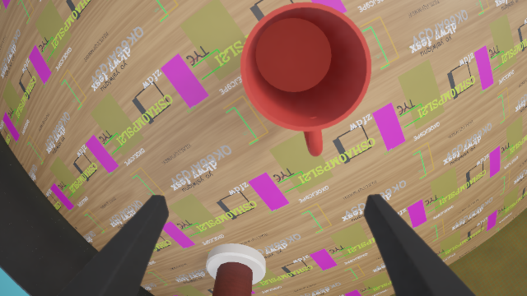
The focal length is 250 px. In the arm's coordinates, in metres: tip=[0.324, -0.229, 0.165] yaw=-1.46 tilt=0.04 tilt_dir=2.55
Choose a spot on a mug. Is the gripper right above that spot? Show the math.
Mug: pixel (305, 68)
Spot straight below the gripper: (269, 103)
Error right in the image ≈ 0.034 m
Error up in the image ≈ 0.036 m
Image right, in the arm's axes = (cos(yaw), sin(yaw)) = (cos(-1.46), sin(-1.46)) = (0.111, -0.994)
Image up, in the arm's axes = (-sin(yaw), cos(yaw)) = (0.994, 0.111)
Move = error right × image right + error up × image up = 0.034 × (0.111, -0.994) + 0.036 × (0.994, 0.111) = (0.040, -0.030) m
Goal = tip + move = (0.324, -0.229) + (0.040, -0.030) = (0.364, -0.259) m
Length of the move = √(0.040² + (-0.030)²) = 0.050 m
Lined up (within 0.02 m)? 0.050 ≥ 0.02, so no
